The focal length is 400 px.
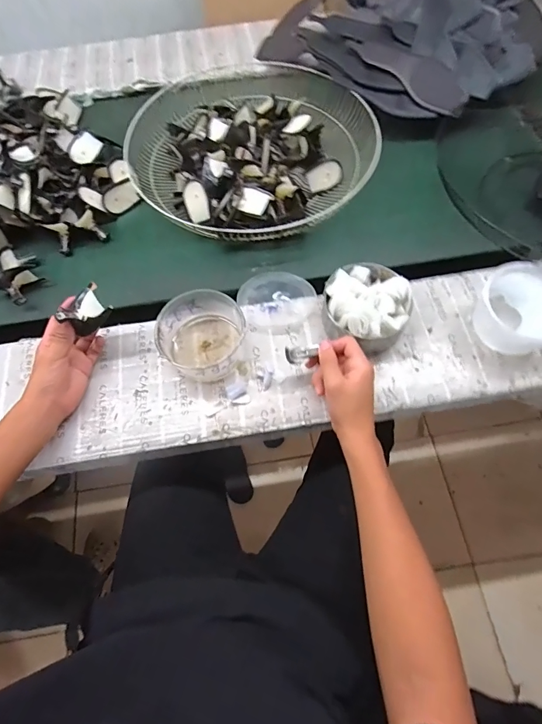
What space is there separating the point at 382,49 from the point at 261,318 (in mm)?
582

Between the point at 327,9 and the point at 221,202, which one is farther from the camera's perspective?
the point at 327,9

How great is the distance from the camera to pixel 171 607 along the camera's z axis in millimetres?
411

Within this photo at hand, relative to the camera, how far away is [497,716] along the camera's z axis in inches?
39.09

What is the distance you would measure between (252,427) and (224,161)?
1.537 feet

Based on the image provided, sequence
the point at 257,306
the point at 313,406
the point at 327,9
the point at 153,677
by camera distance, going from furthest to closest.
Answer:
the point at 327,9
the point at 257,306
the point at 313,406
the point at 153,677

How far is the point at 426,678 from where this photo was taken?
1.099ft

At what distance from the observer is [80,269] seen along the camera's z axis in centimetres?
69.2

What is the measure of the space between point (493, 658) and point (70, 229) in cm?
150.5

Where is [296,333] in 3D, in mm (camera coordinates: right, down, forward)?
(38, -42, 586)

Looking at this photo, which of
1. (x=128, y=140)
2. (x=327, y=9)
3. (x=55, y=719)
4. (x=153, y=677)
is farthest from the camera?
(x=327, y=9)

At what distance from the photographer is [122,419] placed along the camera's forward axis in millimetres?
539

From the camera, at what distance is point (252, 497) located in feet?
4.340

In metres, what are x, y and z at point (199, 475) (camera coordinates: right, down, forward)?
(-0.225, 0.355, 1.241)

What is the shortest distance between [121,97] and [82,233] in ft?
1.351

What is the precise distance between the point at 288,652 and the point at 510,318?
19.31 inches

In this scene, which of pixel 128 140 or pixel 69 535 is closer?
pixel 128 140

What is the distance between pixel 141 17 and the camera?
5.681ft

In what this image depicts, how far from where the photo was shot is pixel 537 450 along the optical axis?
1282mm

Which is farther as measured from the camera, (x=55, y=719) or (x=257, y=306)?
(x=257, y=306)

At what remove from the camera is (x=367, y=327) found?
1.696 ft

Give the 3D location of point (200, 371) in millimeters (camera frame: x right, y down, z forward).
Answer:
(-93, 12, 525)

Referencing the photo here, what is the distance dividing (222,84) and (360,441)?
827 mm
